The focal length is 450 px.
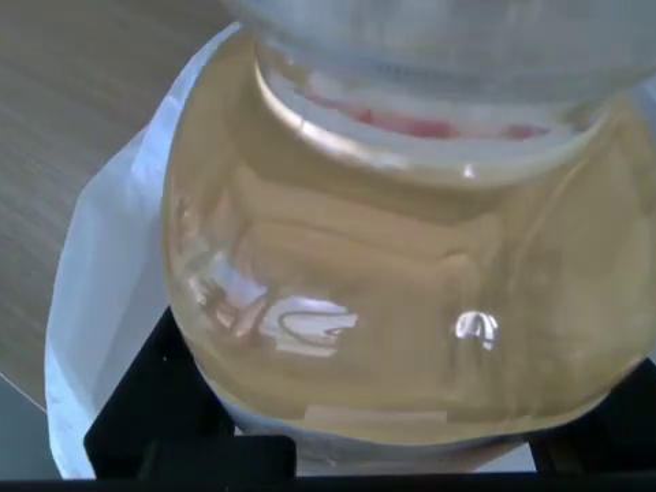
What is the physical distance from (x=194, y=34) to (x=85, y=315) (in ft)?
0.920

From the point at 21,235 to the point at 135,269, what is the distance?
120 millimetres

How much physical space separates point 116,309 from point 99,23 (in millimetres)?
304

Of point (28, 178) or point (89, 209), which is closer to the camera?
point (89, 209)

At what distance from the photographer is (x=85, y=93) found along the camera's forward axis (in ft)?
1.092

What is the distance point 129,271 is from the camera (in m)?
0.201

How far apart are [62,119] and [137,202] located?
17.2cm

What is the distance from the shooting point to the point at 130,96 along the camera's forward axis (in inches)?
13.02

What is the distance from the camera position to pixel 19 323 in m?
0.242

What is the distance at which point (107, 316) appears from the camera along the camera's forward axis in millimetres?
187

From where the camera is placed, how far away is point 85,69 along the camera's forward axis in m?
0.347

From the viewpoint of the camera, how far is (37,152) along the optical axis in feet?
0.998

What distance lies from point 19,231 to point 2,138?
88 millimetres

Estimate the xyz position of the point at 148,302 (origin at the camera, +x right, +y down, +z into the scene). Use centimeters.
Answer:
(-8.5, 2.7, 21.0)

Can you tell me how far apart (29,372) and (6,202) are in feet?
0.392

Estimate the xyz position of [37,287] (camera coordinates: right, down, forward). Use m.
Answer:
(-0.166, 0.024, 0.252)

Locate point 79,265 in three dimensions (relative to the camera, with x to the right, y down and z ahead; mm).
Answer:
(-101, 8, 179)

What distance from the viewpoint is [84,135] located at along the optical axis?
1.021ft

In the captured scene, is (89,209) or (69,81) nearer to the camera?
(89,209)

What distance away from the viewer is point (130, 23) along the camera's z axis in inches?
14.81
